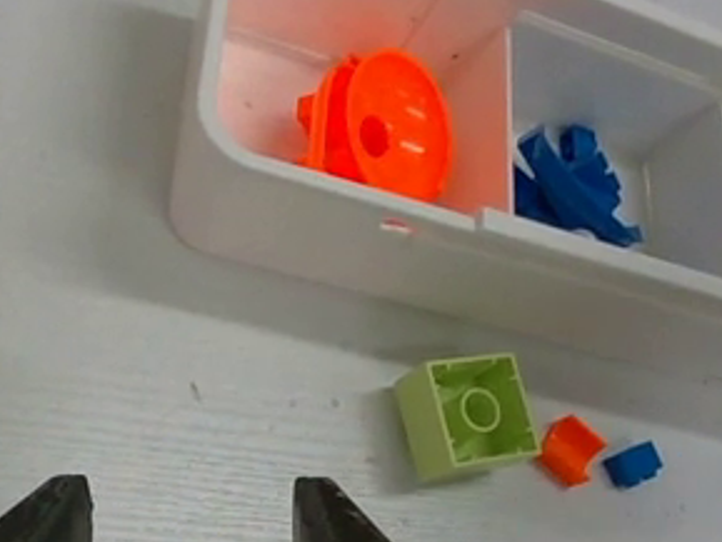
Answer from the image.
Of the spot at column 538, row 233 and the spot at column 695, row 36, which one is farther from the camera? -> Of the spot at column 695, row 36 and the spot at column 538, row 233, the camera is farther from the spot at column 695, row 36.
Checking: how far is the orange disc @ column 375, row 121 from the spot at column 418, row 81 in centimetres? -> The distance from the orange disc @ column 375, row 121 to the spot at column 418, row 81 is 1.9 cm.
How far back from the lens is the orange disc @ column 375, row 121 in centimetres? -> Looking through the camera, the orange disc @ column 375, row 121 is about 30.6 cm away.
Tell me which of the spot at column 665, row 226 and the spot at column 418, row 81 sits nearer to the lens. -> The nearer to the camera, of the spot at column 665, row 226 and the spot at column 418, row 81, is the spot at column 418, row 81.
What distance separates the spot at column 578, row 410 from the camera in centimetres? -> The range from the camera to the spot at column 578, row 410 is 33.0 cm.
Under 66 cm from the camera, the spot at column 613, row 375? Reply YES or NO. -> YES
What distance is the spot at column 600, row 335 from the camera at in centimetres? -> The distance from the camera to the spot at column 600, row 335 is 32.1 cm.
